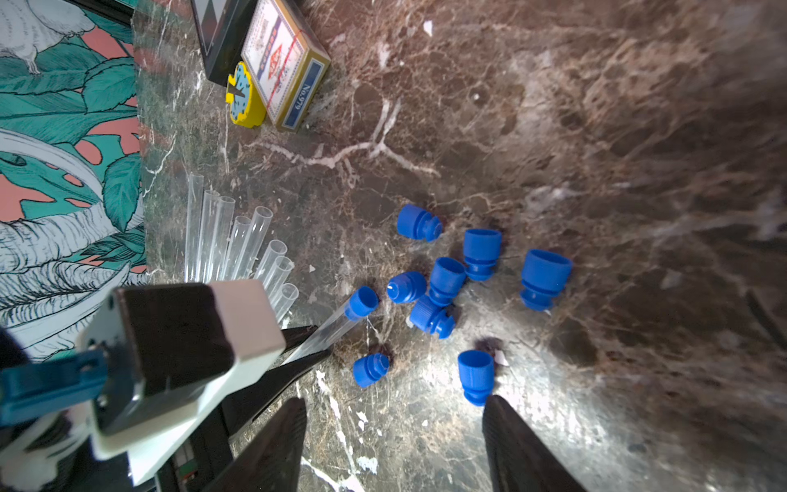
Which would the camera see as farther away: the dark marble or the tube at pixel (195, 178)? -> the tube
I want to know how far the bright blue stopper at pixel (482, 240) is from the dark marble at pixel (578, 125). Round it. -> 2 in
